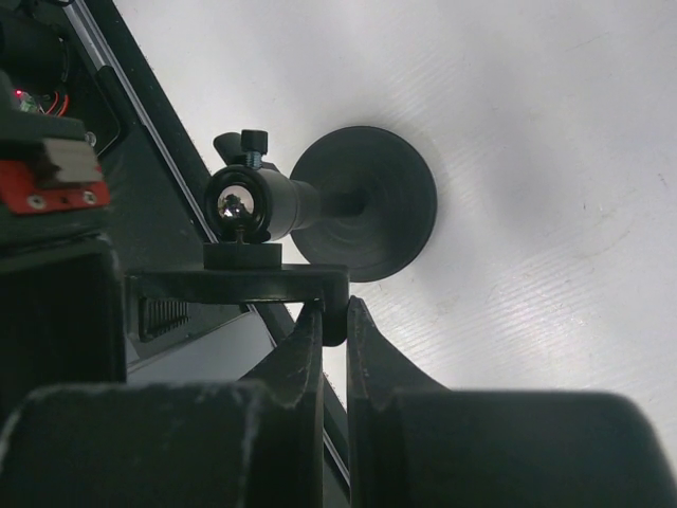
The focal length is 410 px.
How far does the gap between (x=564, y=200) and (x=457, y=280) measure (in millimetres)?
86

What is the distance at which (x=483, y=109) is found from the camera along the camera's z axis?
27.1cm

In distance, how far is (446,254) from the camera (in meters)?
0.29

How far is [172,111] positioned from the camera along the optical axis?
13.92 inches

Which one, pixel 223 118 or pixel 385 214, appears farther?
pixel 223 118

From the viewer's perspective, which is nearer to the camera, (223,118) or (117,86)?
(223,118)

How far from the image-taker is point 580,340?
27.0 cm

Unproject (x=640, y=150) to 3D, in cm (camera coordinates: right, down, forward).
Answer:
(18.1, -6.5, 24.6)

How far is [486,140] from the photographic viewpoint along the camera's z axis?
0.27 meters

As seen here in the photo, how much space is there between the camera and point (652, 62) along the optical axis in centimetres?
23.9

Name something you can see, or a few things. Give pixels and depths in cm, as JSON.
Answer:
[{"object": "phone stand", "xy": [365, 201], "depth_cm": 29.8}, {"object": "white table", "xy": [550, 159], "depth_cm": 26.2}]

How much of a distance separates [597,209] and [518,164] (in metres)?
0.06

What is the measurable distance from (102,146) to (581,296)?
1.336 ft

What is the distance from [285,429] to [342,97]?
0.955 feet

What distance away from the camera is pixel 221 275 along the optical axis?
0.438ft

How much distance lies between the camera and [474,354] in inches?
11.58

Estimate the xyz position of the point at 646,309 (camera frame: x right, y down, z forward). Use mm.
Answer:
(192, 31, 255)

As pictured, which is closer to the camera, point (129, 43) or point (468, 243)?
point (468, 243)
